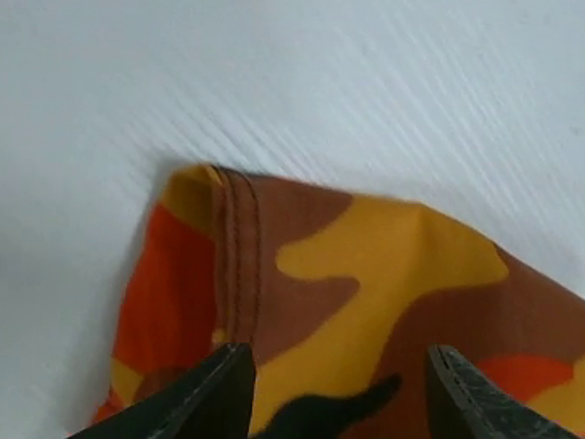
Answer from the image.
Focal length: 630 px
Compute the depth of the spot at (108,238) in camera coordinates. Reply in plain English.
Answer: The spot at (108,238) sits about 18 cm away.
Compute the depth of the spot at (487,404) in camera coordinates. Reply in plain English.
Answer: The spot at (487,404) sits about 10 cm away.
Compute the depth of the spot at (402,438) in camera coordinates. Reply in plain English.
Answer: The spot at (402,438) sits about 20 cm away.
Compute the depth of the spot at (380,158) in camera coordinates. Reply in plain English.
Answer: The spot at (380,158) sits about 22 cm away.
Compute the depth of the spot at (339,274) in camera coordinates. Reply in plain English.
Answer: The spot at (339,274) sits about 20 cm away.
